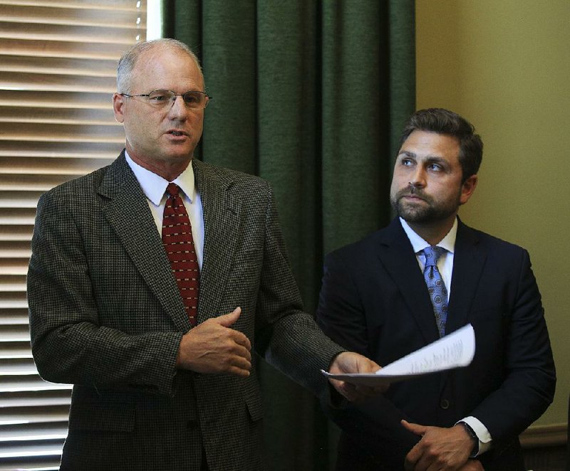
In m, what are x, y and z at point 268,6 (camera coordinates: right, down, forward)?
(-0.06, -0.80, 2.54)

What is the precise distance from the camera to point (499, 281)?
2314mm

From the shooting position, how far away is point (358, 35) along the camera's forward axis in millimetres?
2646

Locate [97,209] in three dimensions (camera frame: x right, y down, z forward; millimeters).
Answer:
(-477, -66, 1844)

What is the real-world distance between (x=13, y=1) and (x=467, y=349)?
1.98 meters

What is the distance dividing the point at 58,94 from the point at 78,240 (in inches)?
39.3

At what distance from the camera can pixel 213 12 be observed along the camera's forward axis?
2.48 m

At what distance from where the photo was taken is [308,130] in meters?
2.68

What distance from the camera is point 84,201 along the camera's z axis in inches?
72.6

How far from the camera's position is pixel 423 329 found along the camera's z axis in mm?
2232

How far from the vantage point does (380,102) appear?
9.14ft

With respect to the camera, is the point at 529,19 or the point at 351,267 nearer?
the point at 351,267

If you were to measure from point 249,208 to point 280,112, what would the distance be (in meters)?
0.66

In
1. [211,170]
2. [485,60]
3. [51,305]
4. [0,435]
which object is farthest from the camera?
[485,60]

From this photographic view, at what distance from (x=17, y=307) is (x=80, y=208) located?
2.90 ft

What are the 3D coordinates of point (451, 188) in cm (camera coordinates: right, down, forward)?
(55, -16, 239)

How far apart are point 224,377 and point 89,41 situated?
55.7 inches

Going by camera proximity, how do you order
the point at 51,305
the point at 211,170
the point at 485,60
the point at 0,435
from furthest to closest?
1. the point at 485,60
2. the point at 0,435
3. the point at 211,170
4. the point at 51,305

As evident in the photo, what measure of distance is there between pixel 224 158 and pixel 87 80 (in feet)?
1.94

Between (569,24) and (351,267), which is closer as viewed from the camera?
(351,267)

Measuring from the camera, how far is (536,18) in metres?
3.03

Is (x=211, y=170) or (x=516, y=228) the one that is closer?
(x=211, y=170)

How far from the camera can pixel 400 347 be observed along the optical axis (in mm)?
2242
